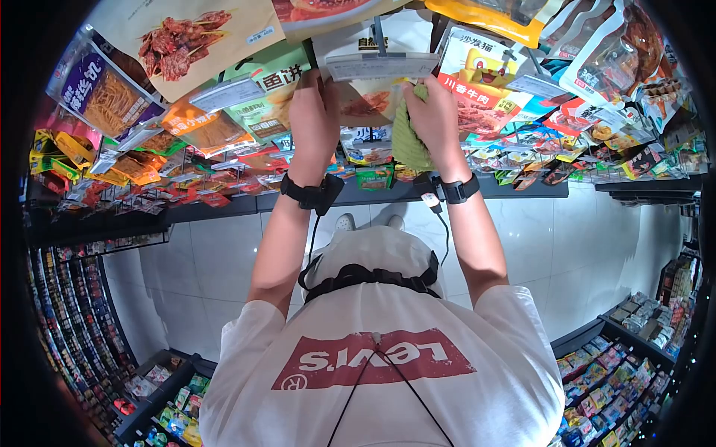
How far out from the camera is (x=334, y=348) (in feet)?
0.78

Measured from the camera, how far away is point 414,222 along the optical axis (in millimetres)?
1608

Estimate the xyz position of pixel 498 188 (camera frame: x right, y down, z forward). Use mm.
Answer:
(878, -259, 1365)

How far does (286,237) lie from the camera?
0.34m

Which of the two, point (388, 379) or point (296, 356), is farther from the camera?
point (296, 356)

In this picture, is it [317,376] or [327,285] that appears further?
[327,285]

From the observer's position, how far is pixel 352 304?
326 millimetres

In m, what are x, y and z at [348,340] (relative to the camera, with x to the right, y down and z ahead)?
(-0.023, 0.135, 0.248)

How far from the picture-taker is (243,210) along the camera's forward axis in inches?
58.67

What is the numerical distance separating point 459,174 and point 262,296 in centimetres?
37.3

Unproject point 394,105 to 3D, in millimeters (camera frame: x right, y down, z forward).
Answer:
(46, -212, 358)

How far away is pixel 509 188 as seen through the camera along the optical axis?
1.33 meters

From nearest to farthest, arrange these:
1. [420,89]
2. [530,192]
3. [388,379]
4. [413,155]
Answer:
1. [388,379]
2. [420,89]
3. [413,155]
4. [530,192]

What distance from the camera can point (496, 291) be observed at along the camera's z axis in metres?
0.32

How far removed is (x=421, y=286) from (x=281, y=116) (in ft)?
1.33

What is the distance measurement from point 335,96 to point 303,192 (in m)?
0.15

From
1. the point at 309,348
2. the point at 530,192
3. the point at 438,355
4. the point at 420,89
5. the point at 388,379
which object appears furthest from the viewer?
the point at 530,192

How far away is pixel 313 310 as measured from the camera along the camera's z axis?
1.069ft

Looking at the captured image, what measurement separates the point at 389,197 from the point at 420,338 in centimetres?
118.4

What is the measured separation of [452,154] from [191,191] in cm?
133.0

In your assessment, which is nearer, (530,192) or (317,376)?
(317,376)

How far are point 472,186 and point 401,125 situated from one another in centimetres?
15.6

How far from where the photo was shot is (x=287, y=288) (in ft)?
1.25
